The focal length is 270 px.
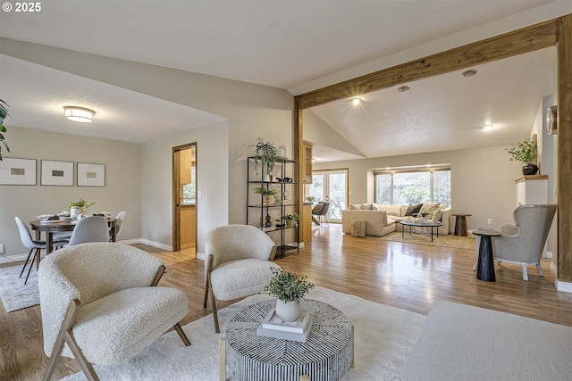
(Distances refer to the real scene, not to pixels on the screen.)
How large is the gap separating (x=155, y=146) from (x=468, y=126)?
692cm

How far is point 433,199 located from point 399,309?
6937 mm

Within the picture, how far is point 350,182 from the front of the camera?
31.7ft

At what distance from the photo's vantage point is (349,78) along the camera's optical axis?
180 inches

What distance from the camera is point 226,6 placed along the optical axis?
2428 millimetres

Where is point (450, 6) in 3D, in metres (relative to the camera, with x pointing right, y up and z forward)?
(1.65, 1.86, 2.74)

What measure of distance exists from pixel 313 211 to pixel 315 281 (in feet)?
17.6

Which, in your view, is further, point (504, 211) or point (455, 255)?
point (504, 211)

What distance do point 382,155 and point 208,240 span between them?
7.55 m

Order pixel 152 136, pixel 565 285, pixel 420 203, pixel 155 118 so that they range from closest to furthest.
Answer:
pixel 565 285, pixel 155 118, pixel 152 136, pixel 420 203

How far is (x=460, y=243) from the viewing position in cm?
596

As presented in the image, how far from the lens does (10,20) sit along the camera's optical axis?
88.0 inches

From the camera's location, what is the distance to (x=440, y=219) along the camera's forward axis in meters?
7.14

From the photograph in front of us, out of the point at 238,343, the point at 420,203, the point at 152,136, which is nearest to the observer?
the point at 238,343

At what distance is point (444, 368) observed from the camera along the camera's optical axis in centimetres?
162

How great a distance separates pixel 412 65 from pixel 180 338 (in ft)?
14.4

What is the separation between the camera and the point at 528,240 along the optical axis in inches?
132

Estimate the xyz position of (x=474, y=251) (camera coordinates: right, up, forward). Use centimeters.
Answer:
(356, -115, 514)

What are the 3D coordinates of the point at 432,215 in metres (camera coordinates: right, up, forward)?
(3.78, -0.65, 7.01)

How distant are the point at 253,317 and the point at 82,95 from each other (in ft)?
11.0

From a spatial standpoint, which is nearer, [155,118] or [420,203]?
[155,118]

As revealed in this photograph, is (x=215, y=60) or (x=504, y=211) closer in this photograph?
(x=215, y=60)

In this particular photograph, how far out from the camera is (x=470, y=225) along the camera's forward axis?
7.39 meters
